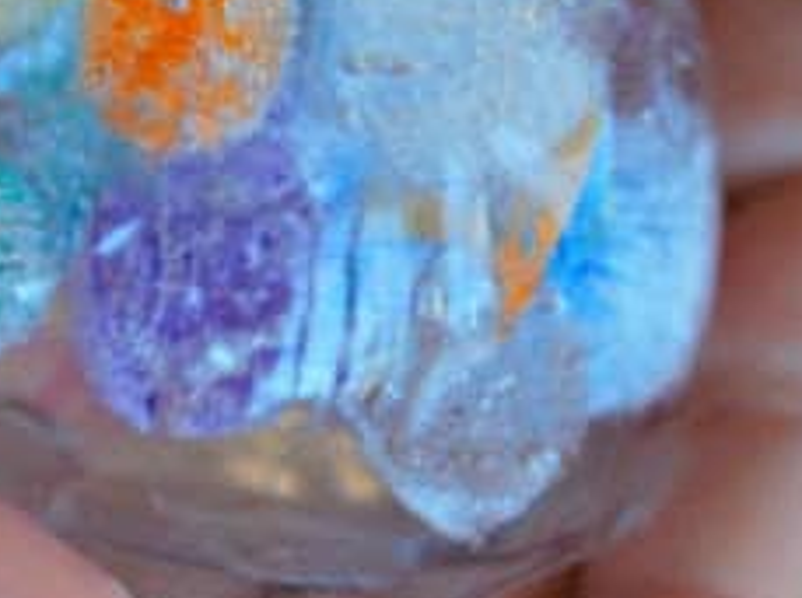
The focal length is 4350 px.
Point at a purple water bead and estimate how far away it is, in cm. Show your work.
Location: (201, 292)
Opposite edges: (152, 431), (253, 138)
Span in pixels = √((253 − 152)² + (431 − 138)²) = 310 px
Actual span ≈ 1.7 cm
Depth = focal length × actual span / span in pixels = 4350 × 1.7 / 310 = 23.9 cm
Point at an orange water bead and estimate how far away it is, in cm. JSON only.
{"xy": [187, 26], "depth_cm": 23.3}
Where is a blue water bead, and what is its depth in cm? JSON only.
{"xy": [450, 50], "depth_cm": 23.7}
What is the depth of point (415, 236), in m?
0.235
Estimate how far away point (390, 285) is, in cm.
23.5
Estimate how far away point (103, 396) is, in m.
0.234
